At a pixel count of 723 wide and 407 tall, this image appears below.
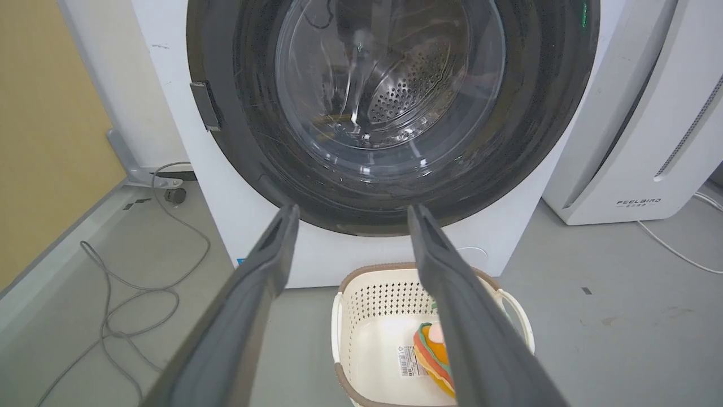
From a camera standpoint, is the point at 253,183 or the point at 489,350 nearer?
the point at 489,350

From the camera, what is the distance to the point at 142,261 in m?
0.758

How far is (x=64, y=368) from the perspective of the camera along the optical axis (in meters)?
0.528

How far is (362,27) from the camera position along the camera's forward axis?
36.2 centimetres

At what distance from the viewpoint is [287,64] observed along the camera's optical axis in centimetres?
37.0

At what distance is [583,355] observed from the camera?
0.529 meters

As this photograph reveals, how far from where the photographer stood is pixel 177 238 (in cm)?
82.7

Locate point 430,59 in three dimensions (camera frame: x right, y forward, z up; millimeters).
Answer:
(106, 398, 198)

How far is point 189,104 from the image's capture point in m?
0.374

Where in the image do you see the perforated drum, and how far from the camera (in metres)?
(409,87), 0.425 metres

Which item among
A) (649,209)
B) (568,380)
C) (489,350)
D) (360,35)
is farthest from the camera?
(649,209)

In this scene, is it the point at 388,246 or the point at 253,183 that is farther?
the point at 388,246

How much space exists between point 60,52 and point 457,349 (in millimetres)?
1122

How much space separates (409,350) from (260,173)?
43.9 centimetres

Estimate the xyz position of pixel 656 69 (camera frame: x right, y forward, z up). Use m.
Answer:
(0.623, 0.530, 0.263)

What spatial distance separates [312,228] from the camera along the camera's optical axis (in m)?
0.523

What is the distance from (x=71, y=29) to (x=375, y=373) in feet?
3.880

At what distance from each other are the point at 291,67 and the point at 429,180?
26.4 cm
